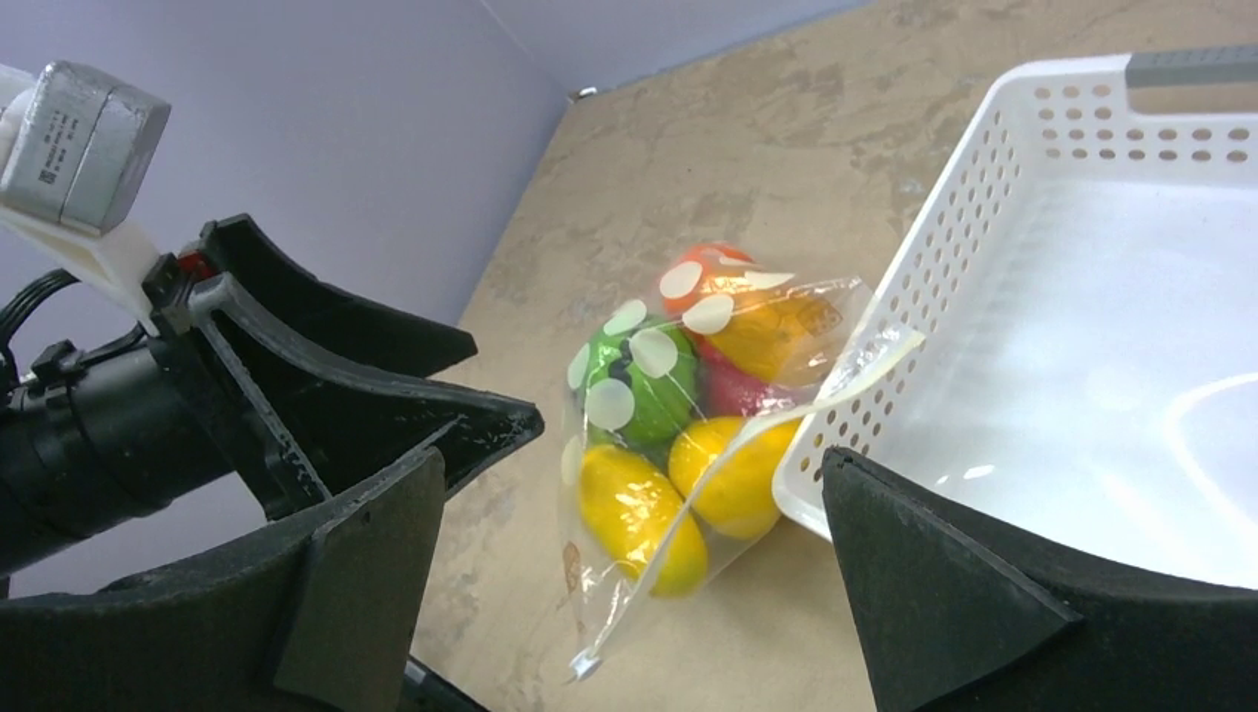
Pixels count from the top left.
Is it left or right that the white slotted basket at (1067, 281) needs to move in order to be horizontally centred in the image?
left

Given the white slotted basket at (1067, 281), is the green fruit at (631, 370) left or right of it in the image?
left

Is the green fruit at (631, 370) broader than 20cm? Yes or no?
no

